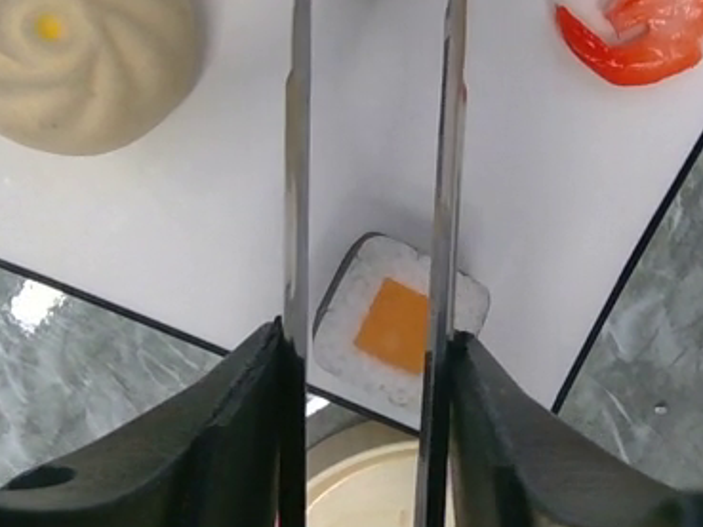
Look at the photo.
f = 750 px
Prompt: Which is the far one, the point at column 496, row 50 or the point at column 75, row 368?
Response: the point at column 75, row 368

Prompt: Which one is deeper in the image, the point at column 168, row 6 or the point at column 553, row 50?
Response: the point at column 553, row 50

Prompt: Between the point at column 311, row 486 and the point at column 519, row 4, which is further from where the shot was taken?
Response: the point at column 311, row 486

